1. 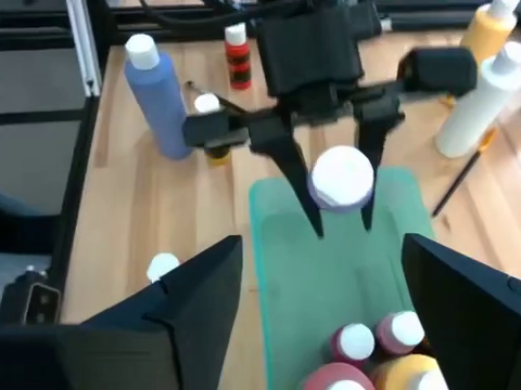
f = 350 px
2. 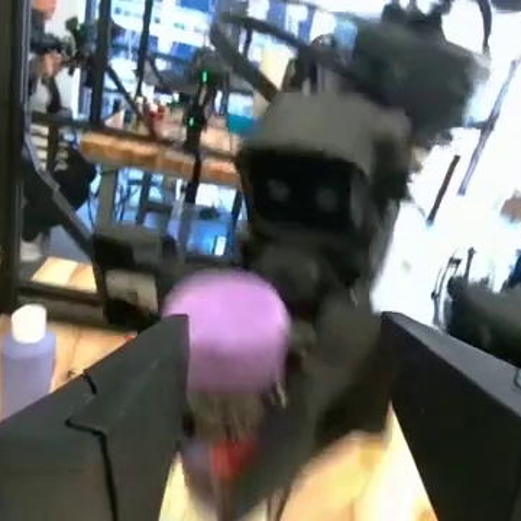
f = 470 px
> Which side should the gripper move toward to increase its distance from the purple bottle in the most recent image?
right
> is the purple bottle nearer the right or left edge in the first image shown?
left
